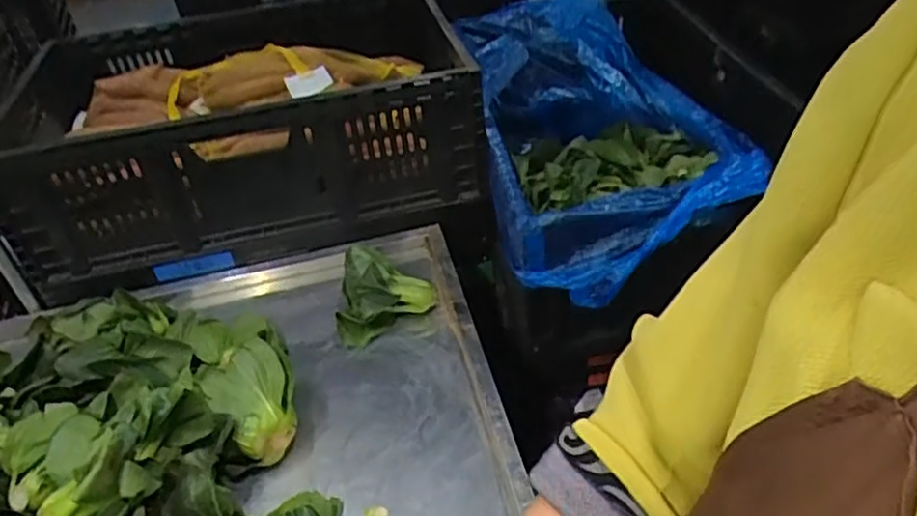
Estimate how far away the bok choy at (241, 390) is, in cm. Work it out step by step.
Edge pixels: (234, 320), (270, 466)
Actual size ≈ 16.4 cm
Size in pixels = √((270 − 234)² + (466 − 320)²) = 150 px
Focal length ≈ 680 px
Distance = focal length × actual size ÷ size in pixels = 680 × 16.4 ÷ 150 = 74.3 cm
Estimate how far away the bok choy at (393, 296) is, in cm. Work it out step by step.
Edge pixels: (342, 294), (438, 294)
Actual size ≈ 11.3 cm
Size in pixels = 438 − 342 = 96 px
Distance = focal length × actual size ÷ size in pixels = 680 × 11.3 ÷ 96 = 80.0 cm
